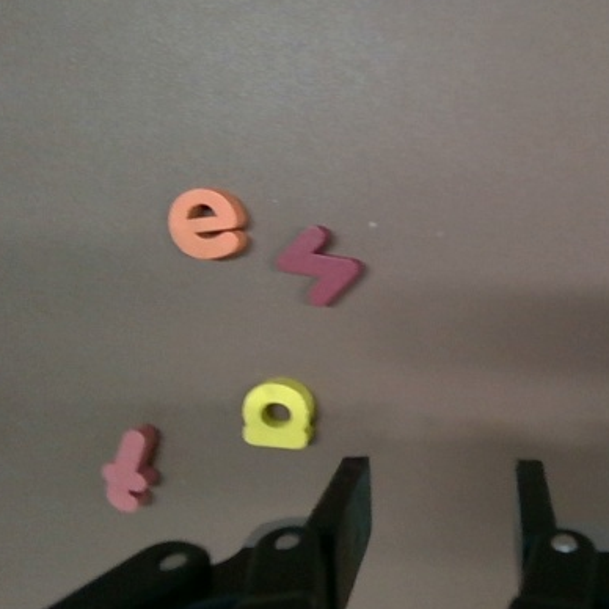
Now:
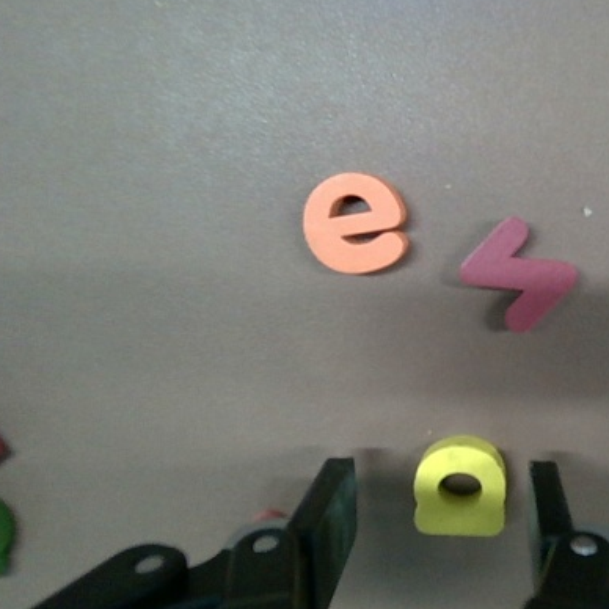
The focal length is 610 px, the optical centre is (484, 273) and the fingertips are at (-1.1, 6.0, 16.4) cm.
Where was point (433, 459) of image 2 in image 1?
[258, 392]
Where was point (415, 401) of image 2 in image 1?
[247, 350]
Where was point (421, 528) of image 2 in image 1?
[248, 440]
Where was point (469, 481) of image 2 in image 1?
[283, 410]
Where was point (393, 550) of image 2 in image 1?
[230, 456]
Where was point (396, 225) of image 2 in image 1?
[233, 227]
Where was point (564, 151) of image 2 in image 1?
[357, 180]
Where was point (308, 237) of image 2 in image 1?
[172, 232]
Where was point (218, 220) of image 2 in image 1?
[111, 214]
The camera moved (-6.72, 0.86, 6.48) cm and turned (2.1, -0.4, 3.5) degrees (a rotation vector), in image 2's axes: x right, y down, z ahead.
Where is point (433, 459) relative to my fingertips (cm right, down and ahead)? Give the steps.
Same point in image 1: (258, 392)
Lens distortion: small
Corrected for the turn = (258, 392) rotated by (-2.1, 0.4, -3.5) degrees = (269, 429)
Shift in x = 269 - 433 = -164 px
Pixels from centre = 269 - 484 = -215 px
Depth = (focal length * move right - pixels from centre * move ahead) / shift = (610 * (-6.72) - (-215) * 6.48) / (-164) = (-4099.2 - (-1393.2)) / (-164) = -2706 / (-164) = 16.5 cm
Right of the camera = (x - centre x) * depth / focal length = (433 - 484) * 16.5 / 610 = -1.4 cm
Down from the camera = (y - centre y) * depth / focal length = (459 - 273) * 16.5 / 610 = 5.0 cm
Offset = (right, down, depth) - fingertips = (-1.4, 5.0, 16.5) - (-1.1, 6.0, 16.4) = (-0.3, -1.0, 0.1) cm
Between the fingers? yes
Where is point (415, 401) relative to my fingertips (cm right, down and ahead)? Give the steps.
Same point in image 1: (247, 350)
Lens distortion: small
Corrected for the turn = (247, 350) rotated by (-2.1, 0.4, -3.5) degrees = (256, 387)
Shift in x = 256 - 415 = -159 px
Pixels from centre = 256 - 484 = -228 px
Depth = (focal length * move right - pixels from centre * move ahead) / shift = (610 * (-6.72) - (-228) * 6.48) / (-159) = (-4099.2 - (-1477.44)) / (-159) = -2621.76 / (-159) = 16.5 cm
Right of the camera = (x - centre x) * depth / focal length = (415 - 484) * 16.5 / 610 = -1.9 cm
Down from the camera = (y - centre y) * depth / focal length = (401 - 273) * 16.5 / 610 = 3.5 cm
Offset = (right, down, depth) - fingertips = (-1.9, 3.5, 16.5) - (-1.1, 6.0, 16.4) = (-0.8, -2.5, 0.1) cm
Between the fingers? no
